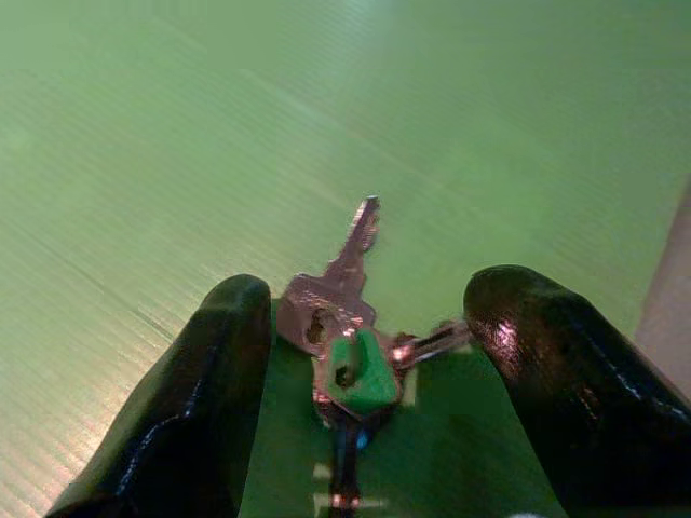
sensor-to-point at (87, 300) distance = 11.2 cm
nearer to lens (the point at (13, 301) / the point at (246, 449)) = the point at (246, 449)
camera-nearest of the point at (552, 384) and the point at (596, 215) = the point at (552, 384)
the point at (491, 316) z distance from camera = 9.0 cm
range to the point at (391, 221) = 12.5 cm
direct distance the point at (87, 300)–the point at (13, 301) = 1.8 cm
